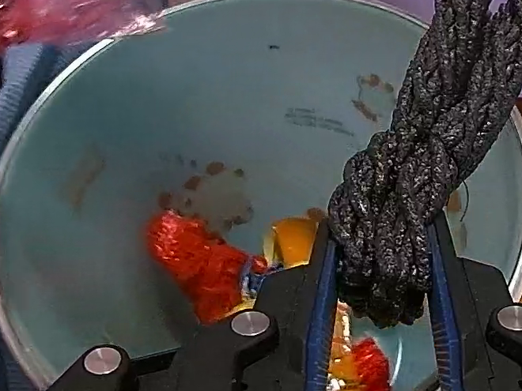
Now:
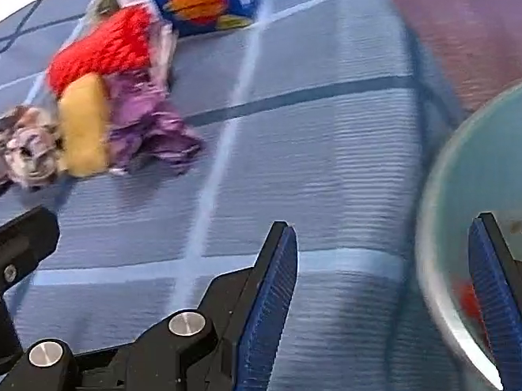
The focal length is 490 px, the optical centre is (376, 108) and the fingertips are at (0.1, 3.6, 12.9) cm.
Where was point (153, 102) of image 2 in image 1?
out of view
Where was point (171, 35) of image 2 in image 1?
out of view
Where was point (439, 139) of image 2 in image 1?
[69, 61]
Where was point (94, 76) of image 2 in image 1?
out of view
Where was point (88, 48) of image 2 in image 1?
out of view
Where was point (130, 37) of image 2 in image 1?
out of view
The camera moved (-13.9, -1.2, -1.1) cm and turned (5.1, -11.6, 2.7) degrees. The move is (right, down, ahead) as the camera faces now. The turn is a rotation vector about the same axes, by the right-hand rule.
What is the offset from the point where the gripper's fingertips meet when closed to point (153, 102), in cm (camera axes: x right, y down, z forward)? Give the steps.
In image 1: out of view, so can't triangulate
Estimated depth ≈ 22.9 cm
Right of the camera ≈ -11.3 cm
Down from the camera ≈ -0.3 cm
From the fingertips = (right, down, depth) − fingertips = (-11.3, -0.3, 22.9) − (0.1, 3.6, 12.9) = (-11.4, -3.9, 10.0) cm
Between the fingers? no
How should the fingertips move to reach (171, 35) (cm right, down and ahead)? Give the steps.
In image 1: out of view, so can't triangulate
Estimated depth ≈ 30.5 cm
Right of the camera ≈ -13.8 cm
Down from the camera ≈ -4.9 cm
From the fingertips = (right, down, depth) − fingertips = (-13.8, -4.9, 30.5) − (0.1, 3.6, 12.9) = (-13.9, -8.5, 17.6) cm
Between the fingers? no
